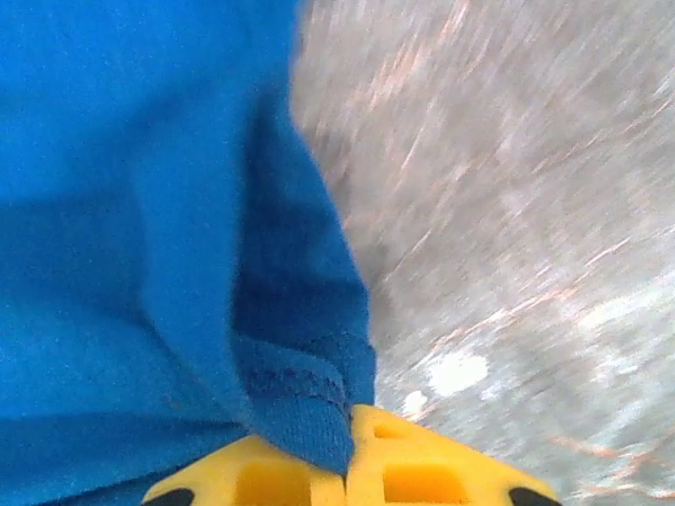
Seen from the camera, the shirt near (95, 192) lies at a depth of 125 millimetres.
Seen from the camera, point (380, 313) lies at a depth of 134 millimetres.
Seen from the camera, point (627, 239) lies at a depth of 137 millimetres.
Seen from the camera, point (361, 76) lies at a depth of 124 millimetres.
